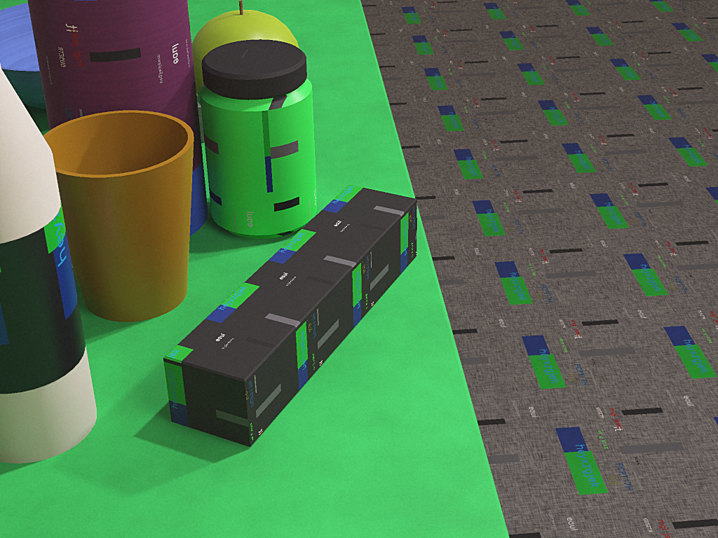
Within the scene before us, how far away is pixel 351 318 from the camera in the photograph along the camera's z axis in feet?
2.01

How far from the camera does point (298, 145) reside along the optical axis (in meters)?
0.68

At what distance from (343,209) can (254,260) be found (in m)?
0.07

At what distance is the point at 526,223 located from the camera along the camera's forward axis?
7.951 feet

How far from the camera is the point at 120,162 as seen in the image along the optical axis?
0.65m

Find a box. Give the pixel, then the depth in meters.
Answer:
(290, 315), 0.560 meters

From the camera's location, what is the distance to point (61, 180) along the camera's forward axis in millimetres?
577

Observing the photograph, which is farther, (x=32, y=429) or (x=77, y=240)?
(x=77, y=240)

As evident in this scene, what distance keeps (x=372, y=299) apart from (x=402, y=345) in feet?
0.13

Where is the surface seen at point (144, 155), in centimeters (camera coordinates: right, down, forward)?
(-11.9, -6.4, 64.5)

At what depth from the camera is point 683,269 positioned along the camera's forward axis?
2.26 m

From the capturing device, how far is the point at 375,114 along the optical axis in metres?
0.86

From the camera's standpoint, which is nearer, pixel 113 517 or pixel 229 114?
pixel 113 517

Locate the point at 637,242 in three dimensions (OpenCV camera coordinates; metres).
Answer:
(0.565, -0.055, 2.351)

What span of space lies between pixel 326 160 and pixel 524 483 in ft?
3.49

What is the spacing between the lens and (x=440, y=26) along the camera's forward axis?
3457mm

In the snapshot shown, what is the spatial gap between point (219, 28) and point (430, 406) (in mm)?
372

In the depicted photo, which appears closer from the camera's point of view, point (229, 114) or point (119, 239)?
point (119, 239)
